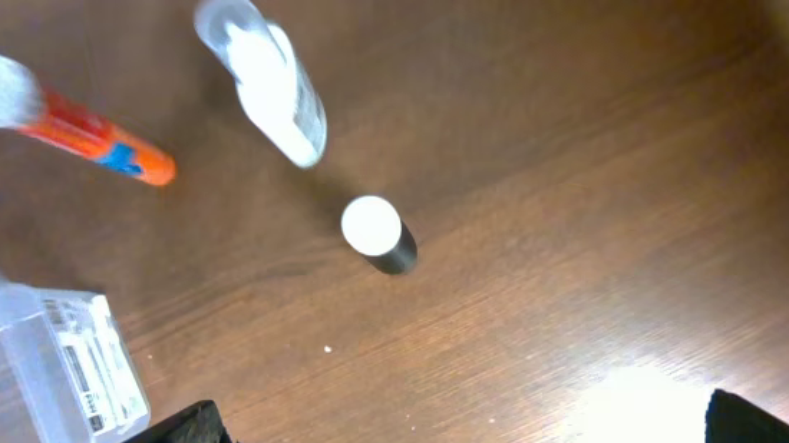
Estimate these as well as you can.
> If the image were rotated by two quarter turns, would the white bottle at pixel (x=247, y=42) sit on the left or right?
right
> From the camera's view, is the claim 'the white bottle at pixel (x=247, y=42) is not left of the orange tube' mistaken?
no
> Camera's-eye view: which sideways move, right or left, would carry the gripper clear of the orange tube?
right
